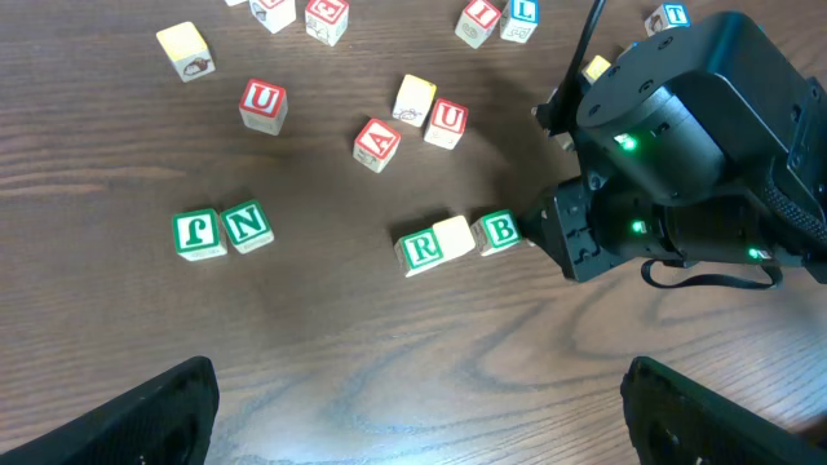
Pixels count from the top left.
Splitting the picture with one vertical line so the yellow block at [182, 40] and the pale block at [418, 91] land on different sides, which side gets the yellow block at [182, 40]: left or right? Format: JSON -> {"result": "left"}
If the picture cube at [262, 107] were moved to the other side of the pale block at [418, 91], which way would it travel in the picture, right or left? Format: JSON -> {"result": "right"}
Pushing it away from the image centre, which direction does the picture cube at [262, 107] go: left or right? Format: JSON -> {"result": "left"}
